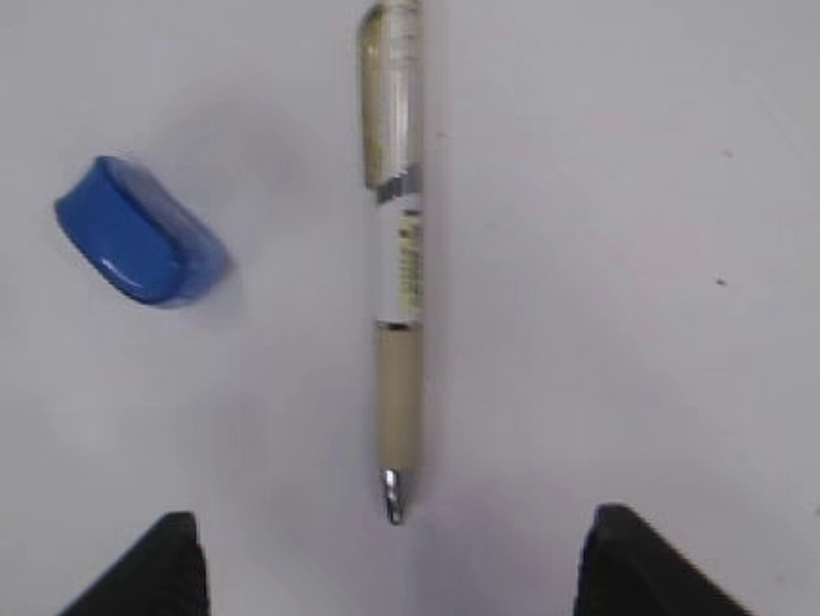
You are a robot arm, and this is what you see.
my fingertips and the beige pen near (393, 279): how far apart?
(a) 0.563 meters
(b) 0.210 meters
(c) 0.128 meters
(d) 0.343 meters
(c) 0.128 meters
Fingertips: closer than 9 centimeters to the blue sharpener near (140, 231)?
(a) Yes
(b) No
(b) No
